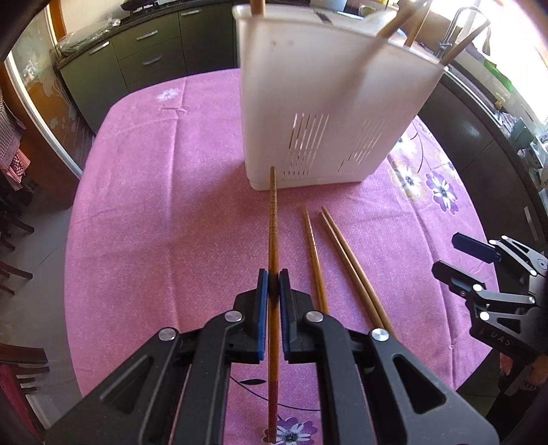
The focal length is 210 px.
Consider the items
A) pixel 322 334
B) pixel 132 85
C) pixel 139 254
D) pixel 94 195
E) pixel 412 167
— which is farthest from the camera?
pixel 132 85

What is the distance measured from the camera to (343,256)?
180 millimetres

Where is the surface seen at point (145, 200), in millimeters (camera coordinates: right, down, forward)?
(-134, -26, 193)

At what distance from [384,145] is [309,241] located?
111 mm

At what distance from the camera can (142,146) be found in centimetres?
22.3

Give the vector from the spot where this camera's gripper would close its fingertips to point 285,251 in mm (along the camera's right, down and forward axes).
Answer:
(12, -11, 51)

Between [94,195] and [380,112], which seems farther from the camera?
[94,195]

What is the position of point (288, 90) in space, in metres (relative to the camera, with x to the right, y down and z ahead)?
(0.009, -0.074, 0.100)

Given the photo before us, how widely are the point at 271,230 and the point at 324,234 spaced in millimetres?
73

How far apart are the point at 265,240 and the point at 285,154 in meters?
0.076

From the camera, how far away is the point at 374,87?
98 millimetres

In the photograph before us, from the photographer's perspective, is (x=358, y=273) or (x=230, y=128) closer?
(x=358, y=273)

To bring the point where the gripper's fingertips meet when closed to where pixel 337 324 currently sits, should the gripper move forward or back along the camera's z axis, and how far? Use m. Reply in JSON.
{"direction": "back", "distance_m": 0.057}

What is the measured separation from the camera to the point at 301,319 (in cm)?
8.1

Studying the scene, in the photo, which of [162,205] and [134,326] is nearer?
[134,326]

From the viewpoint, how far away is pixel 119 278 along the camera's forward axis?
158 mm

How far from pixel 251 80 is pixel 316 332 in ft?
0.404

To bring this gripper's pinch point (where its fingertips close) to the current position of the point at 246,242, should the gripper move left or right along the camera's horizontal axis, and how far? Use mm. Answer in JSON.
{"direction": "left", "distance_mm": 22}

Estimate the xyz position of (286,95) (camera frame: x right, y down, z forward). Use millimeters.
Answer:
(8, -73, 103)

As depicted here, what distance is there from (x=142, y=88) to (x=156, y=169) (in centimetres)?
154.2

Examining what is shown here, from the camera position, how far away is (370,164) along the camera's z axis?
0.604 ft

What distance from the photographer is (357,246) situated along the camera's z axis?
188mm

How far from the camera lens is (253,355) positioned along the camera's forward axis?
2.59 inches

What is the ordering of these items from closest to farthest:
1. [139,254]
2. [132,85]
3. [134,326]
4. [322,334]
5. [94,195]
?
[322,334]
[134,326]
[139,254]
[94,195]
[132,85]

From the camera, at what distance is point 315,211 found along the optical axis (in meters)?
0.200

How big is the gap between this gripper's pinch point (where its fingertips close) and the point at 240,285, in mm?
47
